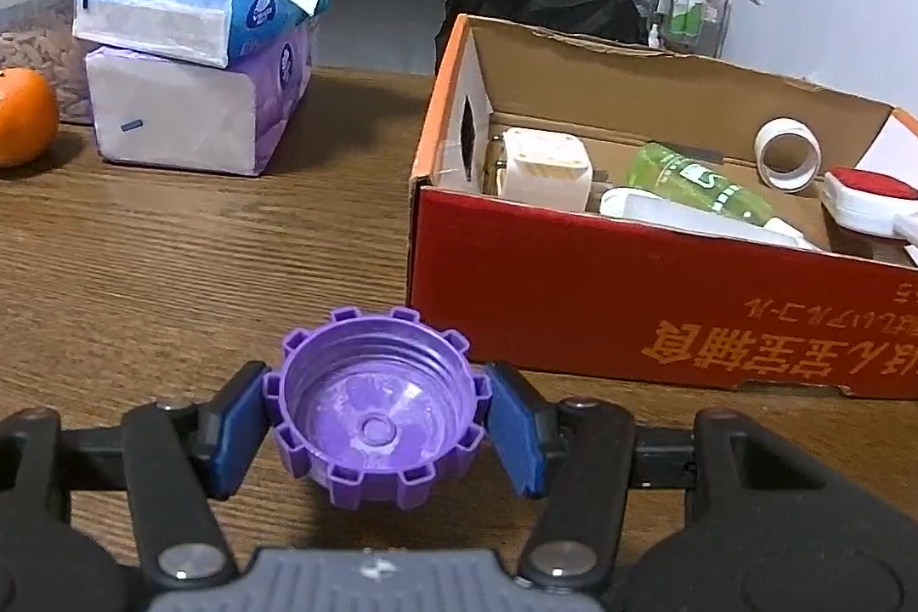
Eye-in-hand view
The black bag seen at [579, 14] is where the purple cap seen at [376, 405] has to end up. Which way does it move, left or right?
right

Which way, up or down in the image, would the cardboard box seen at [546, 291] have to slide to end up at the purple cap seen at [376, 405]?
down

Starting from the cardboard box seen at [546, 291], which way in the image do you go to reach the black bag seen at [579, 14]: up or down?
up

